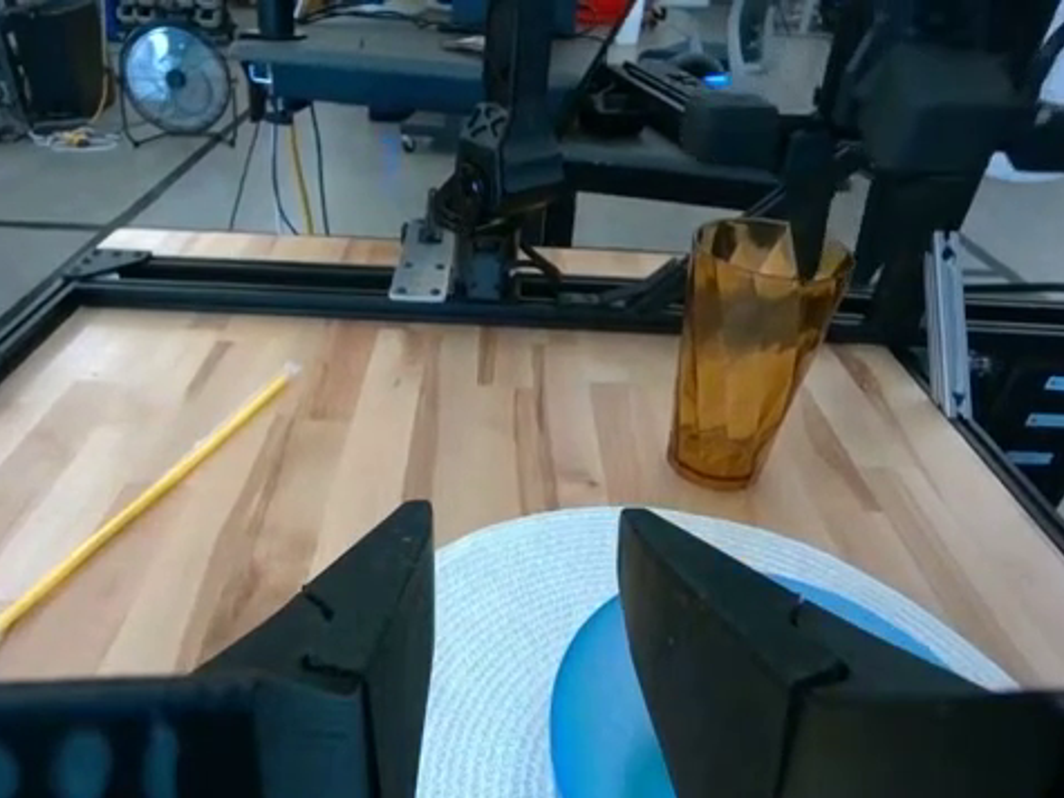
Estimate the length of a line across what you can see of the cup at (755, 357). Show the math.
Actual size ≈ 7.3 cm
Endpoints: (682, 335), (804, 372)
Apparent size = √((804 - 682)² + (372 - 335)²) = 127 px
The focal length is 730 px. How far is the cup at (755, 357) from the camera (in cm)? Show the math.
Distance from the camera = focal length × actual size / apparent size = 730 × 7.3 / 127 = 42.0 cm
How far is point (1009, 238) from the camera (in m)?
2.957
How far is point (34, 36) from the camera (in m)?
3.458
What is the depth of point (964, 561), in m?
0.429
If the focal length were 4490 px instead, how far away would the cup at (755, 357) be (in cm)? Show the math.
Distance from the camera = focal length × actual size / apparent size = 4490 × 7.3 / 127 = 258.1 cm
